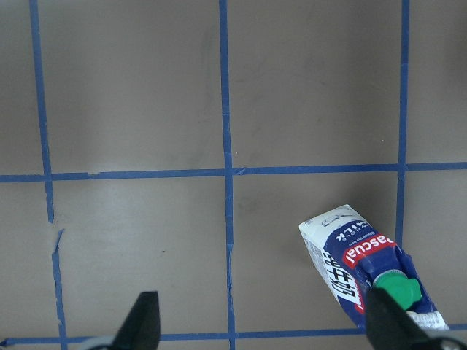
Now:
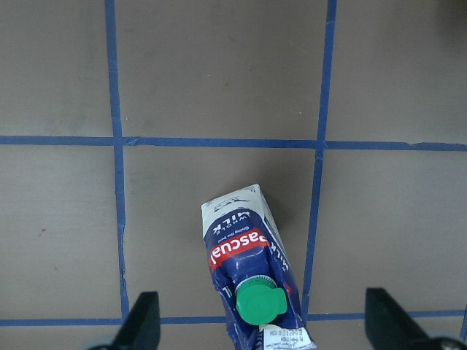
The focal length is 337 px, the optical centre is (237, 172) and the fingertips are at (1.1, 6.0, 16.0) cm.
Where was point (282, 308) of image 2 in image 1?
[416, 296]
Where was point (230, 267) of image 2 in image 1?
[366, 265]
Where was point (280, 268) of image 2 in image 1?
[411, 262]
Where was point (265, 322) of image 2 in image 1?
[404, 308]
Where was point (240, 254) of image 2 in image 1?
[373, 254]
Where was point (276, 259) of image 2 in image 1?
[406, 255]
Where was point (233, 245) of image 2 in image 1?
[365, 246]
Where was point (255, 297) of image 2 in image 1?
[394, 287]
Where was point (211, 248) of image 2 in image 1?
[341, 251]
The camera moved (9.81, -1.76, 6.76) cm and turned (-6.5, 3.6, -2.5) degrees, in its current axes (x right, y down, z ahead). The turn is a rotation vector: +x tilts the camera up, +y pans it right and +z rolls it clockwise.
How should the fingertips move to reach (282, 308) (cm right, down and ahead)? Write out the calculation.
In image 1: (416, 296)
Lens distortion: small
With the camera's turn undone = (416, 296) rotated by (6.5, -3.6, 2.5) degrees = (380, 258)
Parallax in x = 380 - 282 = 98 px
Pixels from centre = 380 - 237 = 143 px
Depth = (focal length * move right - pixels from centre * move ahead) / parallax = (337 * 9.81 - 143 * 6.76) / 98 = (3305.97 - 966.68) / 98 = 2339.29 / 98 = 23.9 cm
Right of the camera = (x - centre x) * depth / focal length = (282 - 237) * 23.9 / 337 = 3.2 cm
Down from the camera = (y - centre y) * depth / focal length = (308 - 172) * 23.9 / 337 = 9.6 cm
Offset = (right, down, depth) - fingertips = (3.2, 9.6, 23.9) - (1.1, 6.0, 16.0) = (2.1, 3.6, 7.9) cm
Between the fingers? no
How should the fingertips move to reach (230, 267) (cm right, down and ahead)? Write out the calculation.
In image 1: (366, 265)
Lens distortion: small
With the camera's turn undone = (366, 265) rotated by (6.5, -3.6, 2.5) degrees = (336, 228)
Parallax in x = 336 - 230 = 106 px
Pixels from centre = 336 - 237 = 99 px
Depth = (focal length * move right - pixels from centre * move ahead) / parallax = (337 * 9.81 - 99 * 6.76) / 106 = (3305.97 - 669.24) / 106 = 2636.73 / 106 = 24.9 cm
Right of the camera = (x - centre x) * depth / focal length = (230 - 237) * 24.9 / 337 = -0.5 cm
Down from the camera = (y - centre y) * depth / focal length = (267 - 172) * 24.9 / 337 = 7.0 cm
Offset = (right, down, depth) - fingertips = (-0.5, 7.0, 24.9) - (1.1, 6.0, 16.0) = (-1.6, 1.0, 8.9) cm
Between the fingers? no
